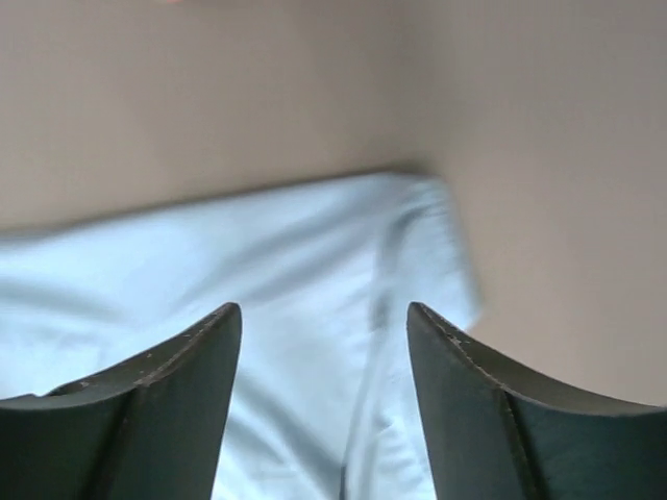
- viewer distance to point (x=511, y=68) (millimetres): 185
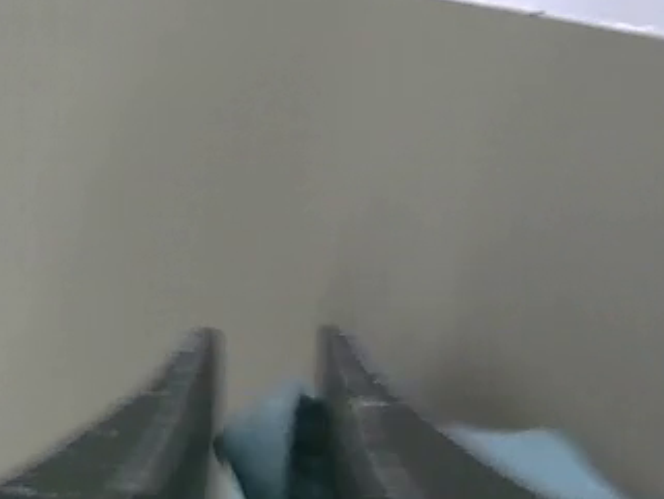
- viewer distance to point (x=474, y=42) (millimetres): 251
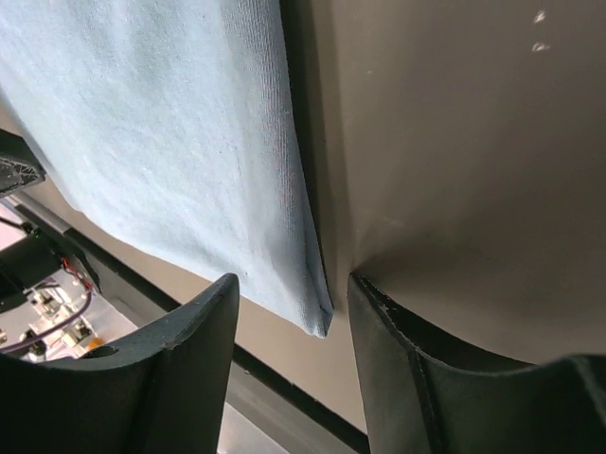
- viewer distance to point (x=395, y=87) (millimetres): 95
